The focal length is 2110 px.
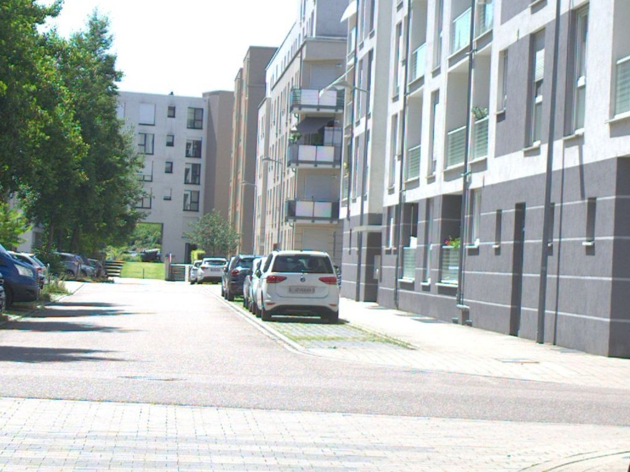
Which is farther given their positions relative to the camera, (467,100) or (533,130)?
(467,100)

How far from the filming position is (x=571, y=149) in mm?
38233

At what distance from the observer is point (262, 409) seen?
20.3 m

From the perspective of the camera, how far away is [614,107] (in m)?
35.0

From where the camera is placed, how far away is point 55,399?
20399mm

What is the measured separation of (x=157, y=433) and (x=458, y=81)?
38389 mm

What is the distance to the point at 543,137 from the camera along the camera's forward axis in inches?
1641

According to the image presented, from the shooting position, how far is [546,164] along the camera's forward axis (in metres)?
41.0

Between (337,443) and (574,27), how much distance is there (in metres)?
23.0

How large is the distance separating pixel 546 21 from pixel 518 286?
219 inches

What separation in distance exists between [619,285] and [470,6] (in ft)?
67.4

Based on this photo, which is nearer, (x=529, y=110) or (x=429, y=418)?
(x=429, y=418)

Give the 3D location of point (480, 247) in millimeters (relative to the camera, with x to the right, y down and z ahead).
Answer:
(3819, 253, 48877)

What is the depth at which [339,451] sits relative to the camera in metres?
16.5

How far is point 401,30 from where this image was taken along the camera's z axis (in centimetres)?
7158

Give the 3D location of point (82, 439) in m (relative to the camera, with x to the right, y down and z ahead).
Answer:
(-1.86, 1.62, 16.79)

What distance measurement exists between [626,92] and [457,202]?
20099mm

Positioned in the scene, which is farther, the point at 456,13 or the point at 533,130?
the point at 456,13

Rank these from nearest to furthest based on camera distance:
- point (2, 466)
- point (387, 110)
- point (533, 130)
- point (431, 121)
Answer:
point (2, 466) → point (533, 130) → point (431, 121) → point (387, 110)

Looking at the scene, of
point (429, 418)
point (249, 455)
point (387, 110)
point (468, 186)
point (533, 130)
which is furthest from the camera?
point (387, 110)

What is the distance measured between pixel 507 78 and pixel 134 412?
30.5 m

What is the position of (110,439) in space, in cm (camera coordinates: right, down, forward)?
(-163, 162, 1677)

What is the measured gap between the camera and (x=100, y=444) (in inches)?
641
